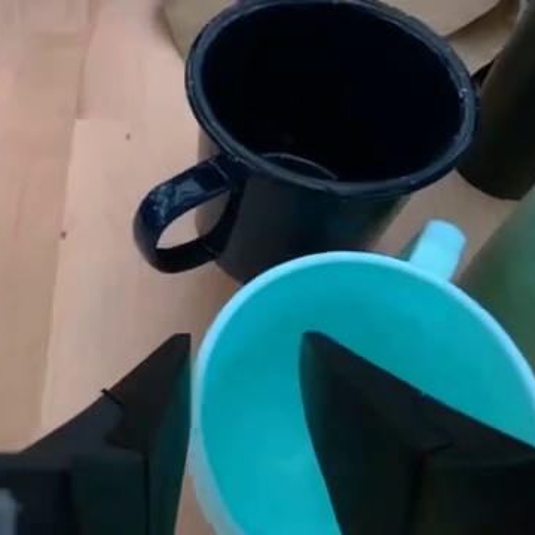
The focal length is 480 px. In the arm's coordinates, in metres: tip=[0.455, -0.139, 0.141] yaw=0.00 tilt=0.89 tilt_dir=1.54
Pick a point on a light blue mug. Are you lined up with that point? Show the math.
Light blue mug: pixel (382, 302)
Where the gripper would land if it went straight down: (206, 458)
Error right in the picture ~ 0.043 m
Error up in the picture ~ 0.021 m
Picture right, in the arm's axes = (cos(yaw), sin(yaw)) = (cos(0.00), sin(0.00)) = (1.000, 0.000)
Picture up, in the arm's axes = (-sin(yaw), cos(yaw)) = (0.000, 1.000)
Move = error right * picture right + error up * picture up = 0.043 * (1.000, 0.000) + 0.021 * (0.000, 1.000) = (0.043, 0.021) m
Goal = tip + move = (0.455, -0.139) + (0.043, 0.021) = (0.498, -0.118) m
Distance to move = sqrt(0.043**2 + 0.021**2) = 0.048 m
Lined up (within 0.02 m)? 0.048 >= 0.02, so no
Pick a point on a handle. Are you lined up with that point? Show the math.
Handle: pixel (431, 251)
Where the gripper would land if it went straight down: (206, 458)
Error right in the picture ~ 0.061 m
Error up in the picture ~ 0.039 m
Picture right, in the arm's axes = (cos(yaw), sin(yaw)) = (cos(0.00), sin(0.00)) = (1.000, 0.000)
Picture up, in the arm's axes = (-sin(yaw), cos(yaw)) = (0.000, 1.000)
Move = error right * picture right + error up * picture up = 0.061 * (1.000, 0.000) + 0.039 * (0.000, 1.000) = (0.061, 0.039) m
Goal = tip + move = (0.455, -0.139) + (0.061, 0.039) = (0.516, -0.100) m
Distance to move = sqrt(0.061**2 + 0.039**2) = 0.072 m
Lined up (within 0.02 m)? 0.072 >= 0.02, so no
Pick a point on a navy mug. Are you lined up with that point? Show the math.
Navy mug: pixel (333, 95)
Where the gripper would land if it went straight down: (206, 458)
Error right in the picture ~ 0.051 m
Error up in the picture ~ 0.137 m
Picture right, in the arm's axes = (cos(yaw), sin(yaw)) = (cos(0.00), sin(0.00)) = (1.000, 0.000)
Picture up, in the arm's axes = (-sin(yaw), cos(yaw)) = (0.000, 1.000)
Move = error right * picture right + error up * picture up = 0.051 * (1.000, 0.000) + 0.137 * (0.000, 1.000) = (0.051, 0.137) m
Goal = tip + move = (0.455, -0.139) + (0.051, 0.137) = (0.506, -0.002) m
Distance to move = sqrt(0.051**2 + 0.137**2) = 0.146 m
Lined up (within 0.02 m)? 0.146 >= 0.02, so no
